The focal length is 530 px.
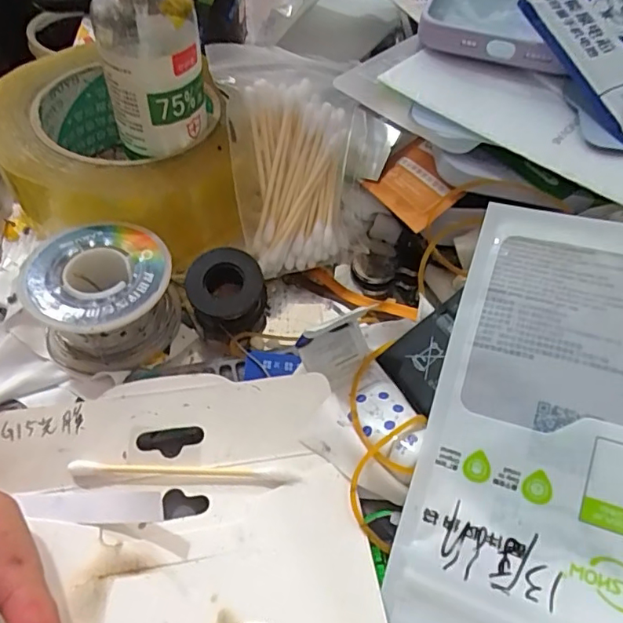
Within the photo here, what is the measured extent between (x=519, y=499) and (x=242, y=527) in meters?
0.086

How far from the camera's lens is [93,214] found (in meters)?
0.216

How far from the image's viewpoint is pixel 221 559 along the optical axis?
16.2 centimetres

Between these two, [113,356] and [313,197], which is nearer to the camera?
[113,356]

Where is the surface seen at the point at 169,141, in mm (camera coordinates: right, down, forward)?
(-61, -73, 225)

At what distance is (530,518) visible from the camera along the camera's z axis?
155 mm

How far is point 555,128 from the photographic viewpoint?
213 millimetres

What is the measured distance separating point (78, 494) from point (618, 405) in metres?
0.170

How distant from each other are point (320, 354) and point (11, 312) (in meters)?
0.129

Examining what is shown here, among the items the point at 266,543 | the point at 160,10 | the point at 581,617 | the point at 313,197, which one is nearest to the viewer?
the point at 581,617

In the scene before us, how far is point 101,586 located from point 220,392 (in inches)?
2.68

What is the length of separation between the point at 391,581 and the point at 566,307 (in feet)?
0.338

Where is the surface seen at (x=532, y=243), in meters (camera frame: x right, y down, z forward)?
(0.076, -0.023, 0.182)

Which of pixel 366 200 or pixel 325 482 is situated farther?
pixel 366 200

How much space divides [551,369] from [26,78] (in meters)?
0.253

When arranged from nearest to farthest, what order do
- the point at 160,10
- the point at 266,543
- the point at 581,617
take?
the point at 581,617 → the point at 266,543 → the point at 160,10

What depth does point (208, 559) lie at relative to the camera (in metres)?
0.161

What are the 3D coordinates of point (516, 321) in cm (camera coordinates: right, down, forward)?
(6.7, 0.3, 17.3)

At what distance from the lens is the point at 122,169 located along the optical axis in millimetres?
215

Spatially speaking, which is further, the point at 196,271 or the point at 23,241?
the point at 23,241

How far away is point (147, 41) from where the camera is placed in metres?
0.197

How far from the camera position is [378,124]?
0.246m

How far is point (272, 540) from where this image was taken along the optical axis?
166mm
